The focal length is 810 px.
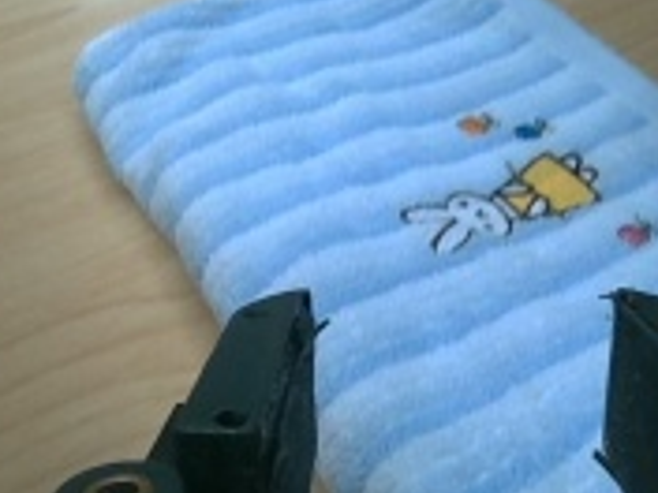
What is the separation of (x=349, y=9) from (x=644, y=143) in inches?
4.36

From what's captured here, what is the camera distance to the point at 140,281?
21.9 cm

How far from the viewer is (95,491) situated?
0.067 m

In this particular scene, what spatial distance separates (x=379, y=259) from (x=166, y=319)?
5.8 cm

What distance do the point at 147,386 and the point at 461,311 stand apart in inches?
3.03

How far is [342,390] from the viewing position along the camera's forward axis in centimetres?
16.8

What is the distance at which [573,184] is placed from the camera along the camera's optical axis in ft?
0.727

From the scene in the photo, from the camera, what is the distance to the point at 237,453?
0.231ft

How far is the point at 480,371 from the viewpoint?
17.3 cm

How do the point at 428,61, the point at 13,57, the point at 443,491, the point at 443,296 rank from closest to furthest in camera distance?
the point at 443,491 < the point at 443,296 < the point at 428,61 < the point at 13,57

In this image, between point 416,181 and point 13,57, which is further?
point 13,57

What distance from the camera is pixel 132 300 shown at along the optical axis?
8.44 inches

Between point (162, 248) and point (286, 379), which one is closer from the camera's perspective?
point (286, 379)

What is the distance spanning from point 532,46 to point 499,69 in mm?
16

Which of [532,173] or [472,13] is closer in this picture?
[532,173]

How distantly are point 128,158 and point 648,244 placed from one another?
5.68 inches

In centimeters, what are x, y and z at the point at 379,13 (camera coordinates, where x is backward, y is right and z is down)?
(-28.2, 1.8, -7.9)

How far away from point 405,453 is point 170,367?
0.068 meters

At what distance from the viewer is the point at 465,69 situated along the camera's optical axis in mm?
261

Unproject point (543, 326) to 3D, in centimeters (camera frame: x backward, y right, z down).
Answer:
(-18.3, 5.0, 1.9)

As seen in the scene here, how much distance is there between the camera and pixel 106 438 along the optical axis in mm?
185

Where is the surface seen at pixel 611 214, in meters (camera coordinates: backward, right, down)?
(-0.213, 0.075, -0.008)

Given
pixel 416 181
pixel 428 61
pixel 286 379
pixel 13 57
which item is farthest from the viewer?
pixel 13 57
